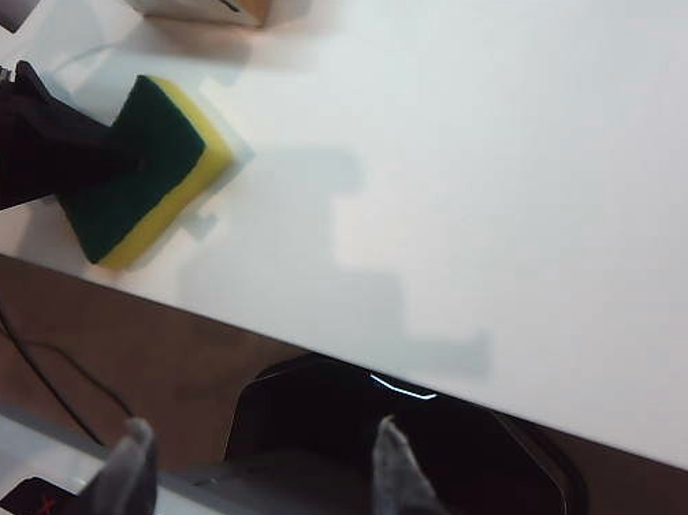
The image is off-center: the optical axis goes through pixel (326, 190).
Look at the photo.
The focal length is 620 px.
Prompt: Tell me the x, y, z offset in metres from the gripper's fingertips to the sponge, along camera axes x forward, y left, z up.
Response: [0.272, 0.096, 0.051]

